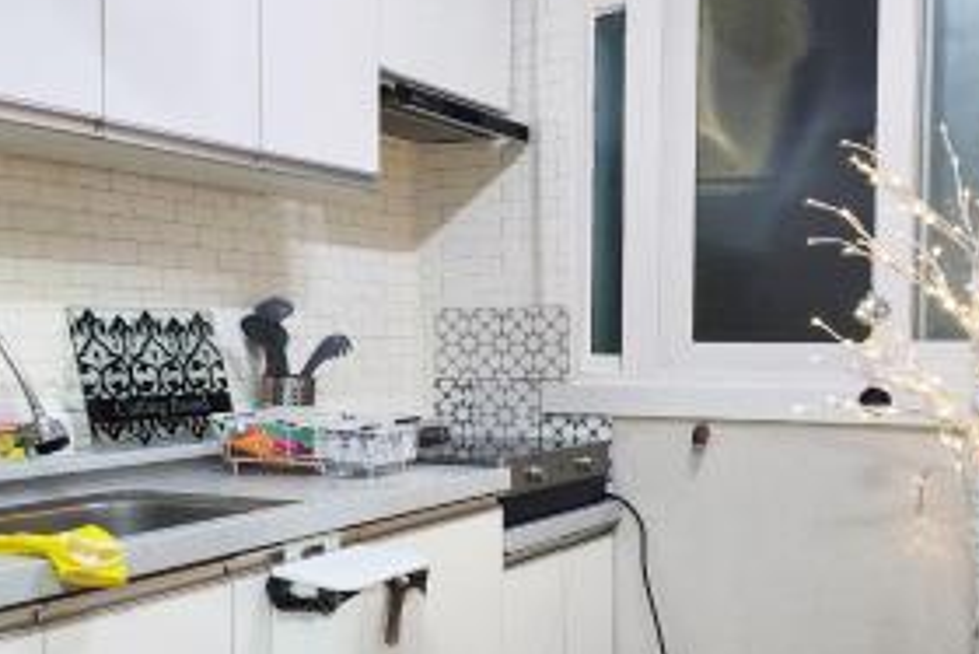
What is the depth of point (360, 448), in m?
2.414
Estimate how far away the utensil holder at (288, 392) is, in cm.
282.4
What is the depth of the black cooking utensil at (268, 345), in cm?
283.2
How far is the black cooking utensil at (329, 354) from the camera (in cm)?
286.6
